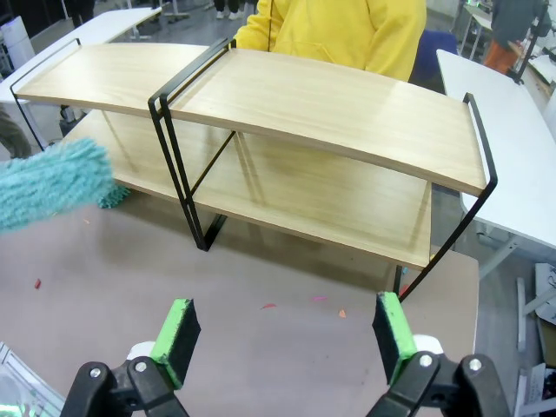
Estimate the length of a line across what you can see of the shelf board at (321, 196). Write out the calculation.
True size: about 39.5 cm
Opposite edges: (213, 166), (430, 226)
Apparent size = sqrt((430 - 213)^2 + (226 - 166)^2) = 225 px
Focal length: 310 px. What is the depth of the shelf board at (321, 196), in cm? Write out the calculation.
Distance from the camera = focal length * true size / apparent size = 310 * 39.5 / 225 = 54.4 cm
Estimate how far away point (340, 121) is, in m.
0.354
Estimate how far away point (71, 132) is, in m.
0.630
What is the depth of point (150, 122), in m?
0.640
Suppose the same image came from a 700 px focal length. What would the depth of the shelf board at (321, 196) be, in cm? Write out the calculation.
Distance from the camera = focal length * true size / apparent size = 700 * 39.5 / 225 = 122.9 cm
